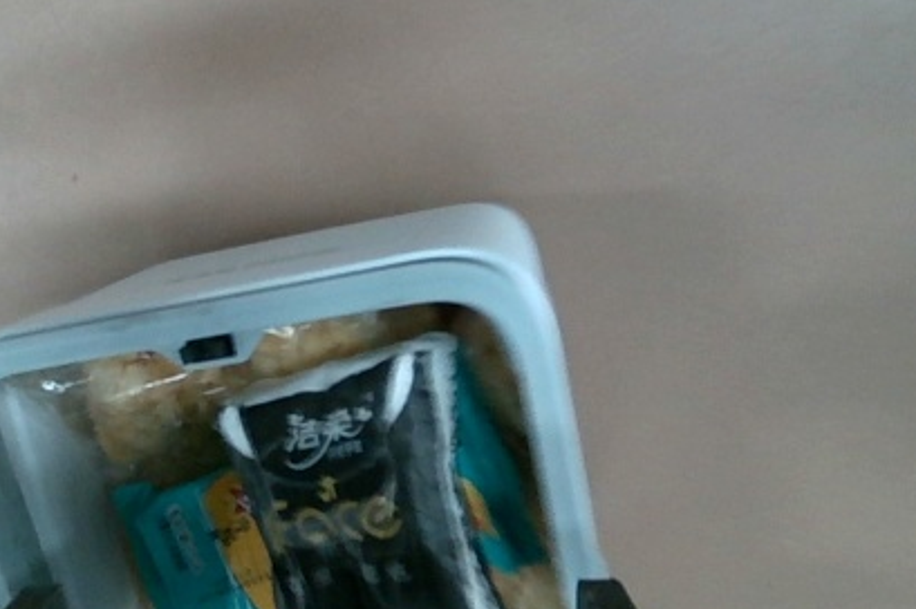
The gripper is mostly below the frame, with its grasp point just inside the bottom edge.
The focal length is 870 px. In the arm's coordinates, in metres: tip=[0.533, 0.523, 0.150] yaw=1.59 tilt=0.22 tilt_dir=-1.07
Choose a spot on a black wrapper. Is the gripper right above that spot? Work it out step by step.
Black wrapper: pixel (368, 525)
Going straight down, the gripper lands at: (360, 517)
Gap right in the picture ≈ 0.002 m
Gap up in the picture ≈ -0.002 m
Picture right, in the arm's axes = (cos(yaw), sin(yaw)) = (cos(1.59), sin(1.59)) = (-0.019, 1.000)
Picture up, in the arm's axes = (-sin(yaw), cos(yaw)) = (-1.000, -0.019)
Move = gap right × picture right + gap up × picture up = 0.002 × (-0.019, 1.000) + (-0.002) × (-1.000, -0.019) = (0.002, 0.002) m
New position = tip + move = (0.533, 0.523) + (0.002, 0.002) = (0.535, 0.525) m
Distance to move = √(0.002² + 0.002²) = 0.003 m
Lined up (within 0.02 m)? 0.003 < 0.02, so yes
